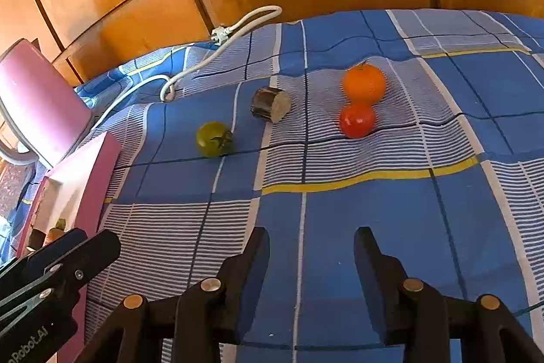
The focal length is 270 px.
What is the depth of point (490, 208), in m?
0.141
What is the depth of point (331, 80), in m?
0.266
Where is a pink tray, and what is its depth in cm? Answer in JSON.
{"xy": [96, 172], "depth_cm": 22.1}
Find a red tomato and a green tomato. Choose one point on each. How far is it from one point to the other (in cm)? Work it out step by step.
Red tomato: at (357, 119), depth ≈ 20.0 cm
Green tomato: at (213, 139), depth ≈ 21.9 cm
Offset across the image ≈ 12.0 cm
Depth offset = 21.9 - 20.0 = 1.9 cm
Distance = √(offset across the image² + depth offset²) = √(12.0² + 1.9²) = 12.1 cm
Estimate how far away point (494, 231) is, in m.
0.131
